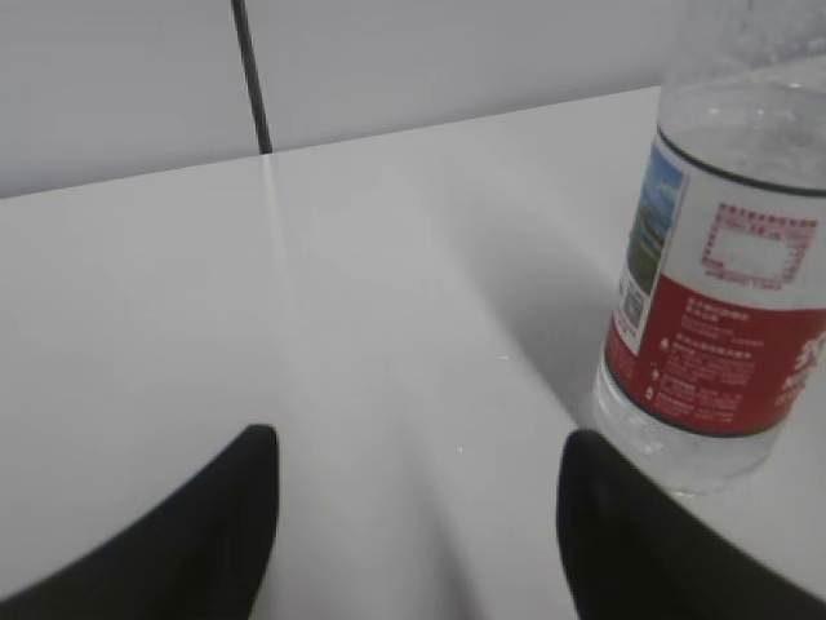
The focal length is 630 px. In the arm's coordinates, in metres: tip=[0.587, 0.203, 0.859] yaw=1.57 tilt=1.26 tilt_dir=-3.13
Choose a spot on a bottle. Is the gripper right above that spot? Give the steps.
Bottle: at (718, 297)
Going straight down, the gripper lands: below the picture
Offset right in the picture ≈ 0.077 m
Offset up in the picture ≈ 0.056 m
Picture right, in the arm's axes = (cos(yaw), sin(yaw)) = (cos(1.57), sin(1.57)) = (0.001, 1.000)
Picture up, in the arm's axes = (-sin(yaw), cos(yaw)) = (-1.000, 0.001)
Move = offset right · picture right + offset up · picture up = 0.077 · (0.001, 1.000) + 0.056 · (-1.000, 0.001) = (-0.056, 0.077) m
Target = tip + move = (0.587, 0.203) + (-0.056, 0.077) = (0.531, 0.280) m
Length of the move = √((-0.056)² + 0.077²) = 0.095 m
Lined up (within 0.02 m)? 0.095 ≥ 0.02, so no
